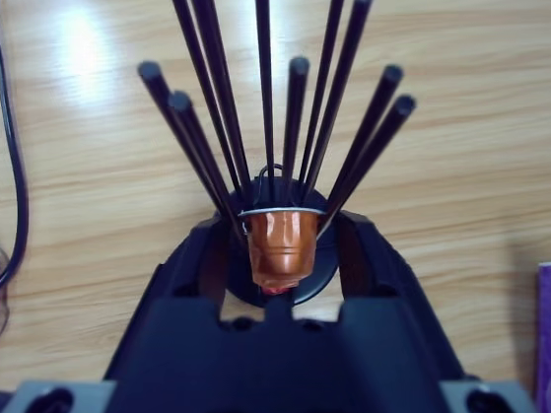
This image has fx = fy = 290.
I'd like the distance from the camera to point (115, 255). A rough figure will do. Tell me briefly.

About 24 centimeters from the camera.

Distance of point (420, 200) from the lens? A rough figure will do. Tell me briefly.

26 centimeters from the camera.

Point (288, 34) nearer to the lens than point (85, 269)?

nope

What's the depth of point (326, 13) in this frame? A rough figure will do. Tell me briefly.

Somewhere near 32 centimeters.

